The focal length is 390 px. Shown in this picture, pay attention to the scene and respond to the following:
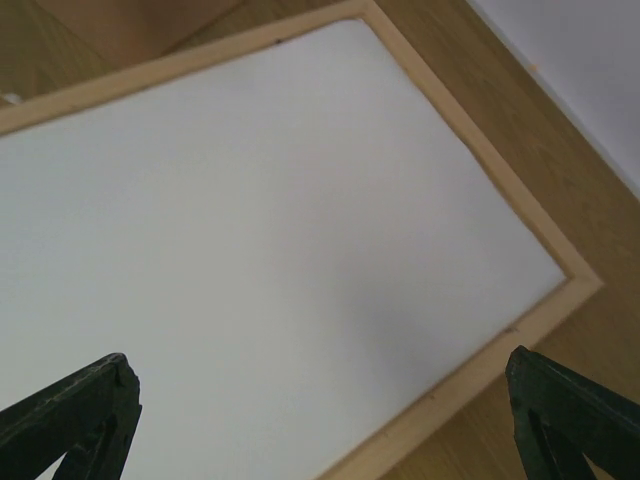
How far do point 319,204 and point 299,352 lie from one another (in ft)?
0.386

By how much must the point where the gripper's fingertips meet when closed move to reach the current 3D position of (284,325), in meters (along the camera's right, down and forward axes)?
(-0.027, 0.027, 0.185)

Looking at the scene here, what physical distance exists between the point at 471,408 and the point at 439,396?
0.035 metres

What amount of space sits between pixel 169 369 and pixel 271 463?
9.0cm

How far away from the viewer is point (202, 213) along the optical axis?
29.9 centimetres

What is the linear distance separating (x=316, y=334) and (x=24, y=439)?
0.228 m

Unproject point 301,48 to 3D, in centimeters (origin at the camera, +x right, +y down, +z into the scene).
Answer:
(-1.9, -18.5, 37.3)

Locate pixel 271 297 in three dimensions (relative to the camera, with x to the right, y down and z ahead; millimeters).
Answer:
(-37, 41, 286)

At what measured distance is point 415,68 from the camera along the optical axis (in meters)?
0.376

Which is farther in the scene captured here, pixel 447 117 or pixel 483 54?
pixel 483 54

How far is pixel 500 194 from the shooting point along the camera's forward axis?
14.02 inches

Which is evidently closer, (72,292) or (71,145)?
(72,292)

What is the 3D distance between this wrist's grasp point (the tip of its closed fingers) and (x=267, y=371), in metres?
0.185

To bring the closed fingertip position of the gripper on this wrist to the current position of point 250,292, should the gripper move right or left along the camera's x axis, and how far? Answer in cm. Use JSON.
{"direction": "left", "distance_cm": 5.2}

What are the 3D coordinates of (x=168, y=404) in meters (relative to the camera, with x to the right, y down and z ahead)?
(-0.098, 0.105, 0.249)

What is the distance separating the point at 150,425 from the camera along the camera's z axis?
0.798 feet

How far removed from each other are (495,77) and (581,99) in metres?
0.097

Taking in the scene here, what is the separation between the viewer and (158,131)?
0.316 metres

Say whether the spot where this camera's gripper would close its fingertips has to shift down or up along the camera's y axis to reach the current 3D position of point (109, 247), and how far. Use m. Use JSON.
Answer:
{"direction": "up", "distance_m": 0.029}

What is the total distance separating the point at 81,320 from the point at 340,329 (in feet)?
0.578

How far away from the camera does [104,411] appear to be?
8.1cm

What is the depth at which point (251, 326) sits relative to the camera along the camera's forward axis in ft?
0.906

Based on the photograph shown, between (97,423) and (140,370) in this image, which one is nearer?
(97,423)

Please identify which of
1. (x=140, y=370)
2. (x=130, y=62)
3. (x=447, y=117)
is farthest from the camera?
(x=447, y=117)

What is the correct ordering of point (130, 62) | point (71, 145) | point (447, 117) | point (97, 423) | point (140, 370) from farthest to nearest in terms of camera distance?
point (447, 117) > point (130, 62) > point (71, 145) > point (140, 370) > point (97, 423)

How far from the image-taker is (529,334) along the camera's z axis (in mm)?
307

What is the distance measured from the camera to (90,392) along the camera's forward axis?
7.7cm
